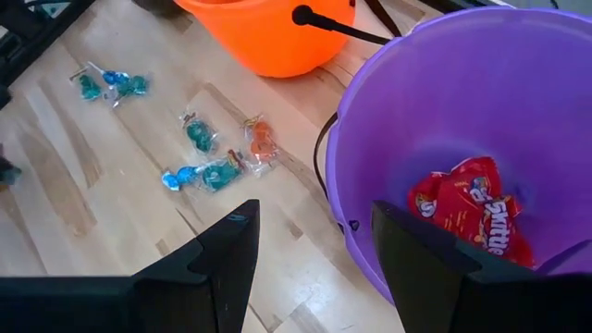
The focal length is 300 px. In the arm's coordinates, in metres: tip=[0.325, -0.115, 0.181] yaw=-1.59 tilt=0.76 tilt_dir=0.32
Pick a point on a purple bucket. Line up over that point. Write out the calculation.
Purple bucket: pixel (474, 88)
Spot straight below the gripper: (345, 231)
Gap right in the picture ≈ 0.092 m
Gap up in the picture ≈ 0.108 m
Picture right, in the arm's axes = (cos(yaw), sin(yaw)) = (cos(-1.59), sin(-1.59)) = (-0.019, -1.000)
Picture up, in the arm's axes = (-sin(yaw), cos(yaw)) = (1.000, -0.019)
Move = gap right × picture right + gap up × picture up = 0.092 × (-0.019, -1.000) + 0.108 × (1.000, -0.019) = (0.106, -0.094) m
Goal = tip + move = (0.325, -0.115) + (0.106, -0.094) = (0.431, -0.209) m
Length of the move = √(0.106² + (-0.094)²) = 0.142 m
Already lined up (within 0.02 m)? 0.142 ≥ 0.02, so no
